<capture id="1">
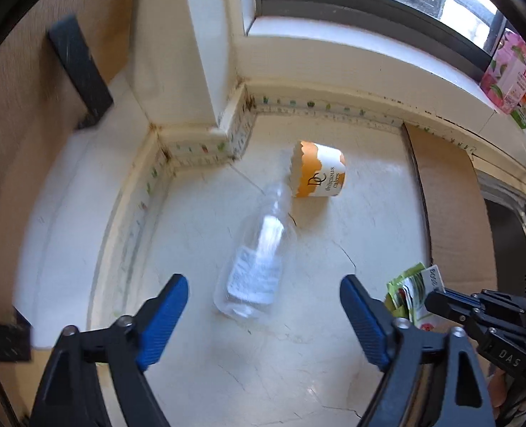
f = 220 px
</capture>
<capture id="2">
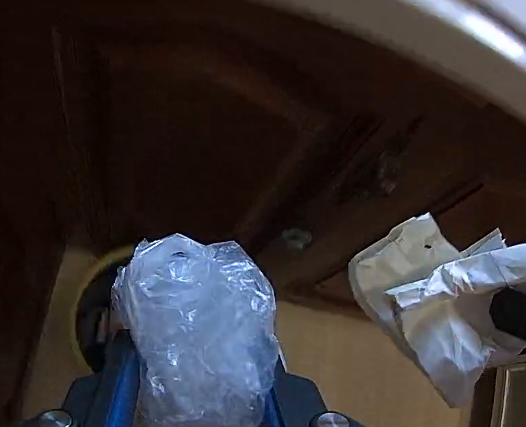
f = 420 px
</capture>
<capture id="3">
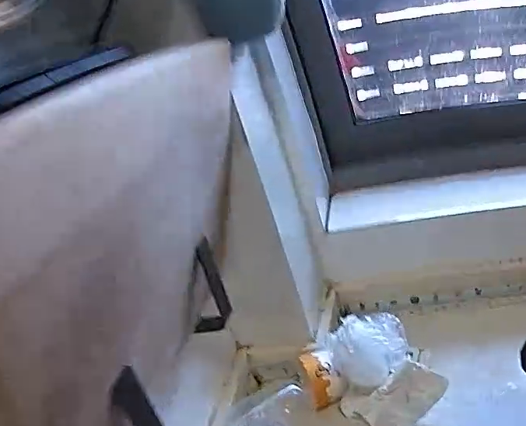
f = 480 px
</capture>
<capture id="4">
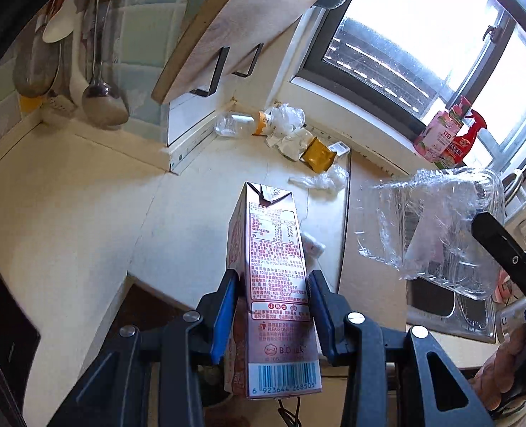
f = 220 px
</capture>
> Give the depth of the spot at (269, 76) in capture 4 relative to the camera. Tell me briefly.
Somewhere near 0.430 metres.
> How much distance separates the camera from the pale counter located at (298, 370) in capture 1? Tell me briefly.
It's about 0.148 metres away.
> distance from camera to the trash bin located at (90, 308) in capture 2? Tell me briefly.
The camera is 0.626 metres from the trash bin located at (90, 308) in capture 2.
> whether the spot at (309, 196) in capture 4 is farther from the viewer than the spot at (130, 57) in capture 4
Yep
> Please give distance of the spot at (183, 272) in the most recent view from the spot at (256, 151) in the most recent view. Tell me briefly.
Somewhere around 0.295 metres.
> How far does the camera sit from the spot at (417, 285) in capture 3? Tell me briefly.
The depth is 0.532 metres.
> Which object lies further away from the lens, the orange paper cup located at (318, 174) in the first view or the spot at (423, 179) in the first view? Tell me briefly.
The spot at (423, 179) in the first view is further away.
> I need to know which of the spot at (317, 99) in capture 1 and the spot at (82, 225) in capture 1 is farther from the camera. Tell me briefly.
The spot at (317, 99) in capture 1 is the more distant one.
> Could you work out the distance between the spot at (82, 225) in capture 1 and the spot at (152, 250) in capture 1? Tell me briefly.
Best guess: 0.077 metres.
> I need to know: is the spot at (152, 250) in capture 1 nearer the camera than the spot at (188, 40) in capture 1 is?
Nope
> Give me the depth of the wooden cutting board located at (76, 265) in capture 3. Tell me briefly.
The depth is 0.182 metres.
